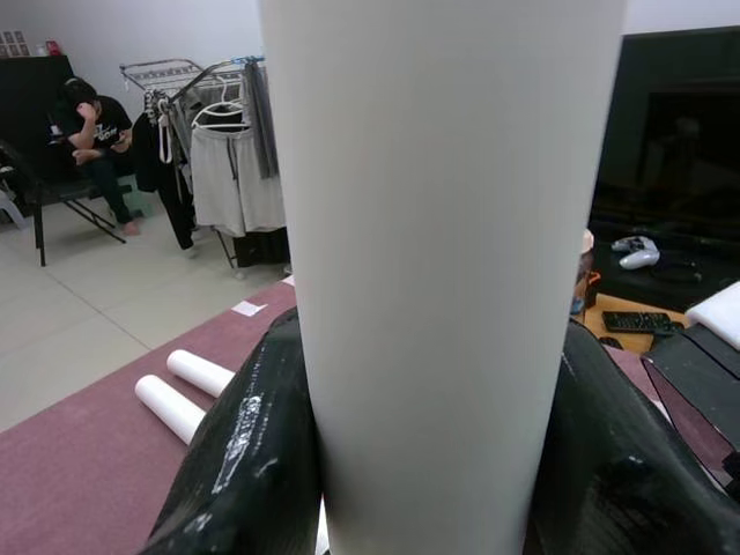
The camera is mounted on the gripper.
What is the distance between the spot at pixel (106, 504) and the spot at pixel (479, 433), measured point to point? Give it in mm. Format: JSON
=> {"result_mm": 409}
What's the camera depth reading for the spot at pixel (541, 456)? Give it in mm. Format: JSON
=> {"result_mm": 62}
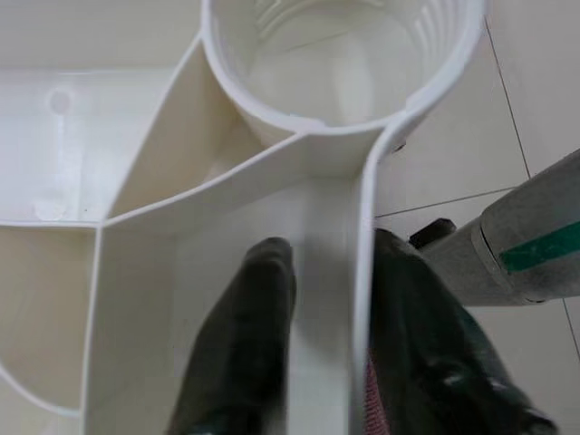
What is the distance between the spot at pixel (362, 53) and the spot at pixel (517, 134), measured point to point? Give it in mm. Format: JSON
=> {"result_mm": 763}
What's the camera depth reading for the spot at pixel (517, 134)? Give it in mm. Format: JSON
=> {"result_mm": 755}
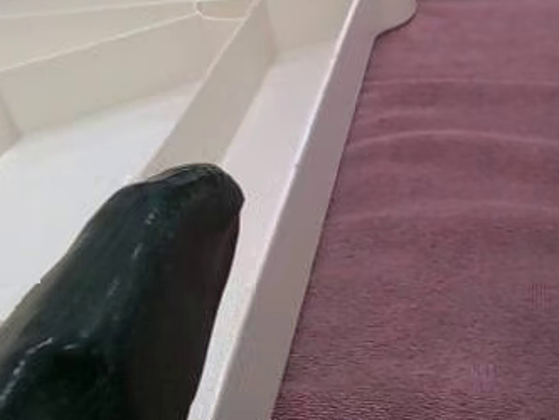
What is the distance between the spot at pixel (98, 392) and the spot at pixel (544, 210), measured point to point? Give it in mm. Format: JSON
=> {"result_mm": 185}
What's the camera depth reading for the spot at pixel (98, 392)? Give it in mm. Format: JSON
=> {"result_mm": 68}
